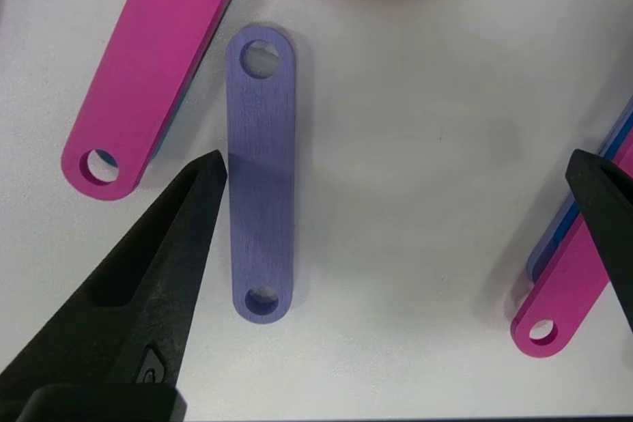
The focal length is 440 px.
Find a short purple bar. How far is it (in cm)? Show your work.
Pixel: (262, 179)
Opposite edges: (260, 25), (260, 324)
Span in the image = 324 - 25 = 299 px
Physical span ~ 8.8 cm
Distance from the camera = focal length * physical span / span in the image = 440 * 8.8 / 299 = 12.9 cm
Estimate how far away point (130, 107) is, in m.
0.111
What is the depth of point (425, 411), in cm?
15.9
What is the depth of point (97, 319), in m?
0.070
